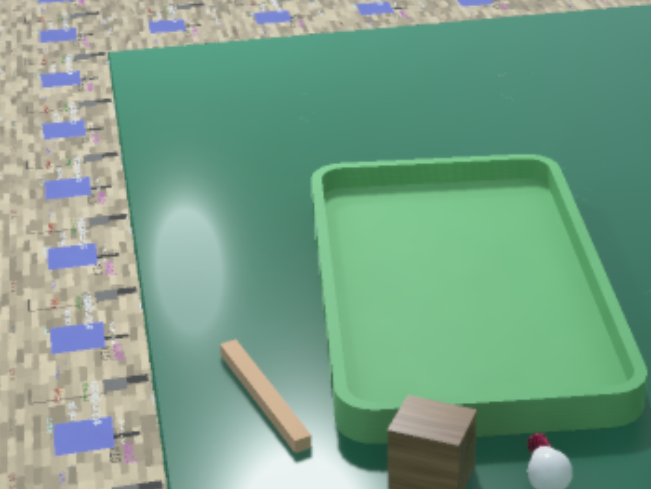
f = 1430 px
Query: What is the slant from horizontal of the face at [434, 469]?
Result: 90°.
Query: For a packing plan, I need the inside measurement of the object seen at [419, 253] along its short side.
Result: 19.6 cm.
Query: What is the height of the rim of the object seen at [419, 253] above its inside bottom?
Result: 2.0 cm.
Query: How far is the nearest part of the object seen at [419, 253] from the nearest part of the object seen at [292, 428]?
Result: 2.4 cm.
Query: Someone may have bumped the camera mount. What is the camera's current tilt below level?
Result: 31°.
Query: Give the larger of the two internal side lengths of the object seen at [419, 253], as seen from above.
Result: 32.8 cm.
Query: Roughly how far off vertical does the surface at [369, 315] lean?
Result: 90°.
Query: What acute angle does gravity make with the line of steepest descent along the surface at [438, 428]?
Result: 90°.
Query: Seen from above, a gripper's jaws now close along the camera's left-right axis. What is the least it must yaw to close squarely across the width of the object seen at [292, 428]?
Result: 25°.
